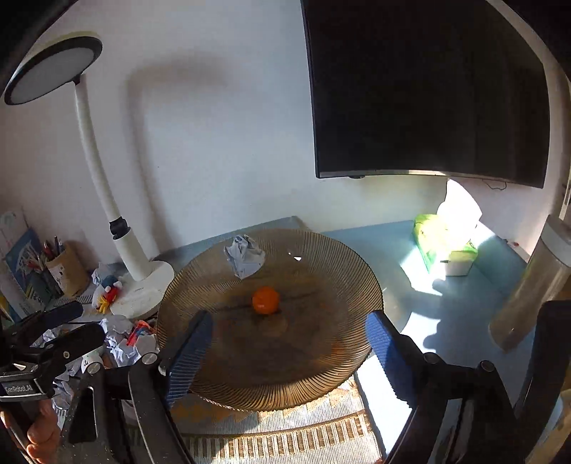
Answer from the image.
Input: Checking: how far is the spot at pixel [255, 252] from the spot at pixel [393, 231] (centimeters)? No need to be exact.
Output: 33 centimeters
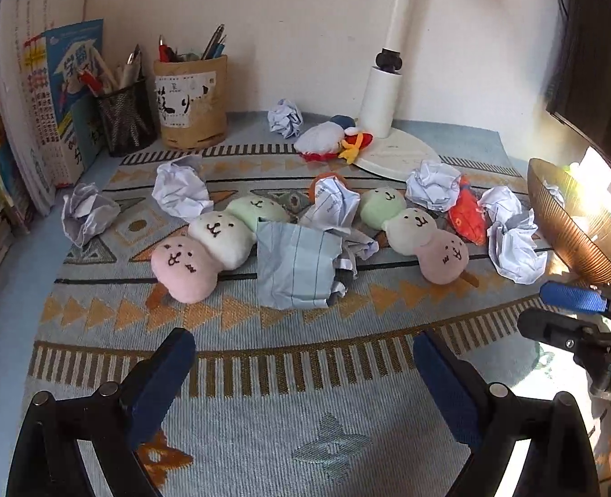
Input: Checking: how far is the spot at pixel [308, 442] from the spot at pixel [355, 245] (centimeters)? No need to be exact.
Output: 14 centimeters
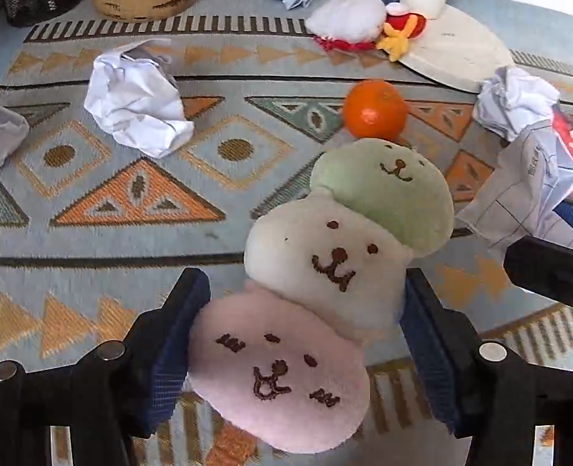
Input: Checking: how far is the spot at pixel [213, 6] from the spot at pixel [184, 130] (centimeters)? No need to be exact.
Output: 18 centimeters
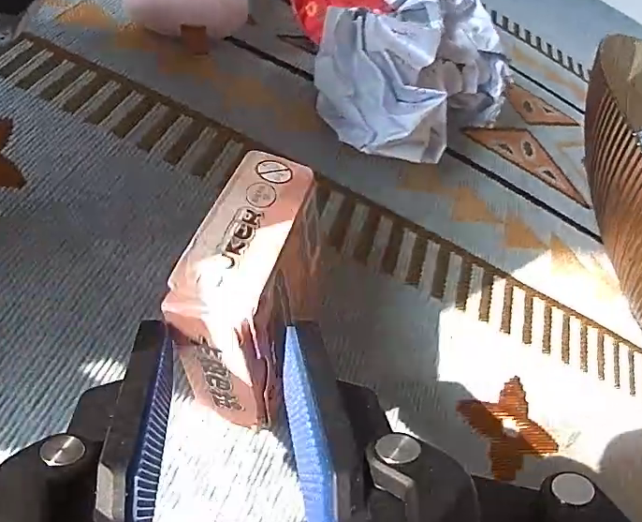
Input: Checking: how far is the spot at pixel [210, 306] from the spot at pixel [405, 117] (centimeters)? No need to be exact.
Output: 12 centimeters
